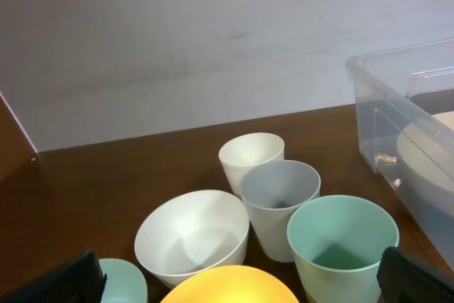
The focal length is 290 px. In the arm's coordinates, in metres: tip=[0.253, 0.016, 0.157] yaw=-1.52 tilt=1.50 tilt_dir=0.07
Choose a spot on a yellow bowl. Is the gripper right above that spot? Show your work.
Yellow bowl: pixel (231, 293)
Where the gripper would land: below the picture
Error right in the picture ≈ -0.034 m
Error up in the picture ≈ 0.090 m
Picture right, in the arm's axes = (cos(yaw), sin(yaw)) = (cos(-1.52), sin(-1.52)) = (0.051, -0.999)
Picture up, in the arm's axes = (-sin(yaw), cos(yaw)) = (0.999, 0.051)
Move = error right * picture right + error up * picture up = -0.034 * (0.051, -0.999) + 0.090 * (0.999, 0.051) = (0.088, 0.039) m
New position = tip + move = (0.253, 0.016) + (0.088, 0.039) = (0.341, 0.055) m
Length of the move = sqrt(0.088^2 + 0.039^2) = 0.096 m
Lined up (within 0.02 m)? 0.096 >= 0.02, so no
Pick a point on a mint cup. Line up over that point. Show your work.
Mint cup: pixel (341, 228)
Where the gripper would land: below the picture
Error right in the picture ≈ 0.066 m
Error up in the picture ≈ 0.125 m
Picture right, in the arm's axes = (cos(yaw), sin(yaw)) = (cos(-1.52), sin(-1.52)) = (0.051, -0.999)
Picture up, in the arm's axes = (-sin(yaw), cos(yaw)) = (0.999, 0.051)
Move = error right * picture right + error up * picture up = 0.066 * (0.051, -0.999) + 0.125 * (0.999, 0.051) = (0.128, -0.060) m
New position = tip + move = (0.253, 0.016) + (0.128, -0.060) = (0.381, -0.044) m
Length of the move = sqrt(0.128^2 + (-0.060)^2) = 0.141 m
Lined up before the move (within 0.02 m)? 0.141 >= 0.02, so no
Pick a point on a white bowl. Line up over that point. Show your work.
White bowl: pixel (194, 231)
Where the gripper would land: below the picture
Error right in the picture ≈ -0.091 m
Error up in the picture ≈ 0.199 m
Picture right, in the arm's axes = (cos(yaw), sin(yaw)) = (cos(-1.52), sin(-1.52)) = (0.051, -0.999)
Picture up, in the arm's axes = (-sin(yaw), cos(yaw)) = (0.999, 0.051)
Move = error right * picture right + error up * picture up = -0.091 * (0.051, -0.999) + 0.199 * (0.999, 0.051) = (0.194, 0.101) m
New position = tip + move = (0.253, 0.016) + (0.194, 0.101) = (0.447, 0.117) m
Length of the move = sqrt(0.194^2 + 0.101^2) = 0.219 m
Lined up before the move (within 0.02 m)? 0.219 >= 0.02, so no
